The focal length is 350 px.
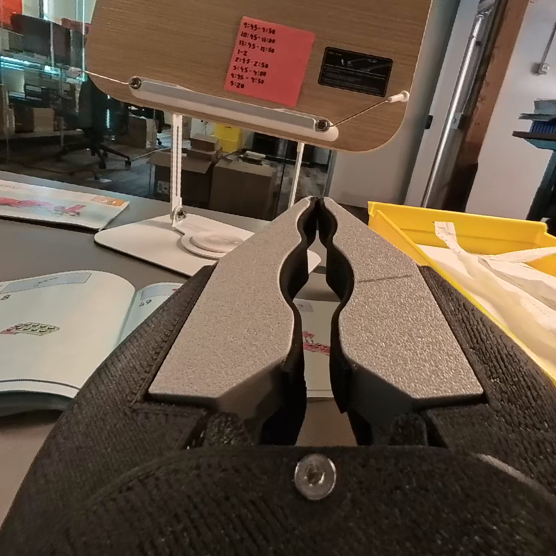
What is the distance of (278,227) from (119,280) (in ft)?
0.753

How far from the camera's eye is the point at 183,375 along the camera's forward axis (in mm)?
74

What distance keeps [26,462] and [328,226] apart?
171 mm

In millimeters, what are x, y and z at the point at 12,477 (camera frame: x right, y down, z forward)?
(-109, 80, 176)

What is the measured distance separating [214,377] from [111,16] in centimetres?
43.8

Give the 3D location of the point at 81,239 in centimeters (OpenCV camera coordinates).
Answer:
(-20.3, -4.7, 39.8)

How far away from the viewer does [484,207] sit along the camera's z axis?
4.136 m

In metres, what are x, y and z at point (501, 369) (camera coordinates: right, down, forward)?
(0.044, 0.017, 0.068)

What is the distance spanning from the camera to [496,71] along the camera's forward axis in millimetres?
2216

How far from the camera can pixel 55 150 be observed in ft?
12.624

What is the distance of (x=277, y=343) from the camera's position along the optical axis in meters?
0.078

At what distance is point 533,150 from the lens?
3.862 m

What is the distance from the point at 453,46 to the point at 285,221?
4403mm

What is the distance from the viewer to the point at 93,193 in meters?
0.548

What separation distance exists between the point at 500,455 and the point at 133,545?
53mm

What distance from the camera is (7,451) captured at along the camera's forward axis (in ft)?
0.610

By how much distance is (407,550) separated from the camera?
0.047m

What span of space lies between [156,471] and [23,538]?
0.060 feet
